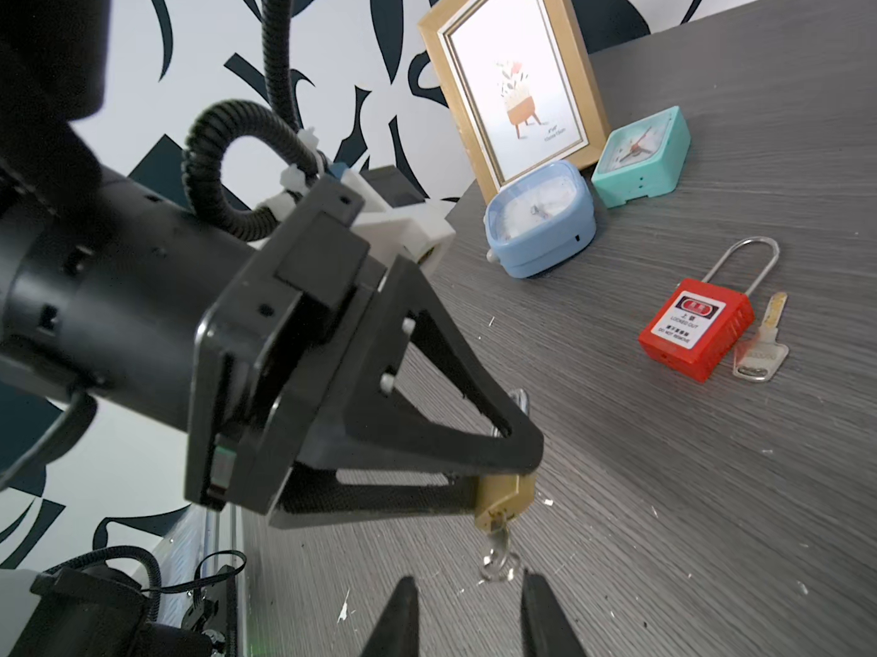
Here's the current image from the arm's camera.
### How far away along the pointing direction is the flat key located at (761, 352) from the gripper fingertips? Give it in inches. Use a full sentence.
Depth-wise, along the approach, the flat key located at (761, 352) lies in front of the fingers by 5.2 in.

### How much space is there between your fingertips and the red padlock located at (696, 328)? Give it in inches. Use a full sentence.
The straight-line distance between the gripper tips and the red padlock located at (696, 328) is 7.5 in.

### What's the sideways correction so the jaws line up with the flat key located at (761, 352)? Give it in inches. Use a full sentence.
The sideways correction needed to align the end effector with the flat key located at (761, 352) is 5.9 in to the right.

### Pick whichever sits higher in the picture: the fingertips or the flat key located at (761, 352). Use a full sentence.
In the picture, the flat key located at (761, 352) appears higher than the fingertips.

